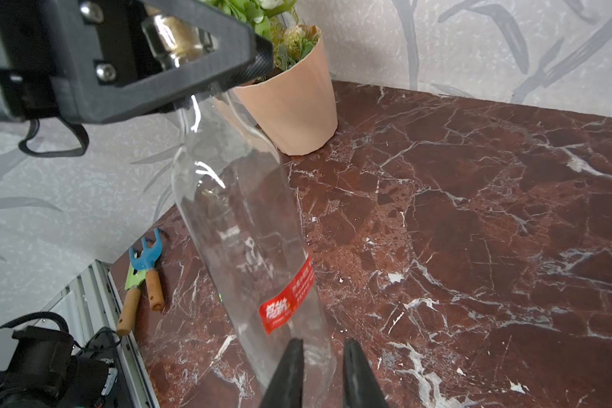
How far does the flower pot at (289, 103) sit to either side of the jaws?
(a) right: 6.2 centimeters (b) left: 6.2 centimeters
(b)
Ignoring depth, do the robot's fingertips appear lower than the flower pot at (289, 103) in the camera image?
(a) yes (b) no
(a)
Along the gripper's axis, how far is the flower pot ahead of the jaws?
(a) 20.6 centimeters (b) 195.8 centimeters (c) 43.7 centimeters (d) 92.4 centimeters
(c)
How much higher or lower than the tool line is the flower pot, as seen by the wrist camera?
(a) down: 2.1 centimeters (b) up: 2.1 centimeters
(b)
